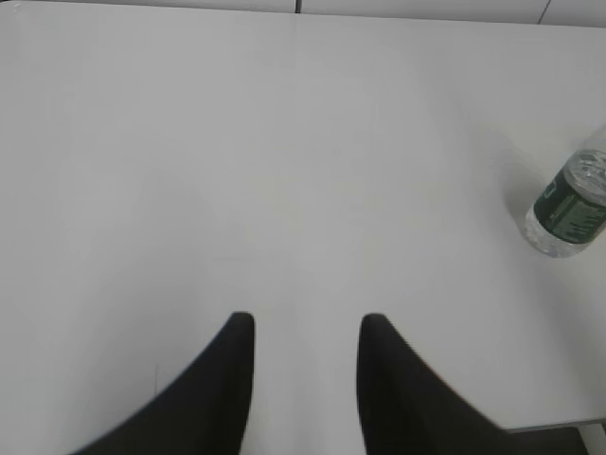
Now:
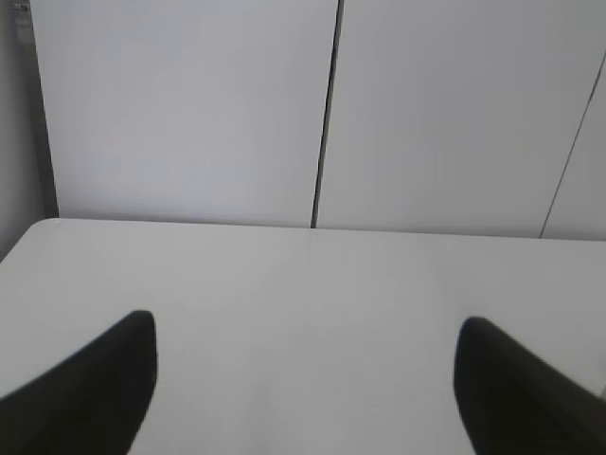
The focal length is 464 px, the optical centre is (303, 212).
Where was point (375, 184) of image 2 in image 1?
out of view
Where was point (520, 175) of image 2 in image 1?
out of view
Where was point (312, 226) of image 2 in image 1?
[297, 10]
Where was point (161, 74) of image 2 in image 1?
out of view
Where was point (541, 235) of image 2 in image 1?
[540, 20]
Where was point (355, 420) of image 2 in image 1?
[335, 194]
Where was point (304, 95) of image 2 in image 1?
out of view
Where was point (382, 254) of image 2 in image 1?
[371, 42]
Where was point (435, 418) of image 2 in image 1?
[407, 192]
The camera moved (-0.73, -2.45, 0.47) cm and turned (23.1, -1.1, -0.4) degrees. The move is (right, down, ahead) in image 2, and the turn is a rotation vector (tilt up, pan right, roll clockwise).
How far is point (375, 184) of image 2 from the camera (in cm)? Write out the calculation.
In image 1: out of view, so can't triangulate
Depth by eye ≈ 72.3 cm
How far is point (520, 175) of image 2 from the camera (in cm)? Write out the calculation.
In image 1: out of view, so can't triangulate
Depth by eye ≈ 74.3 cm
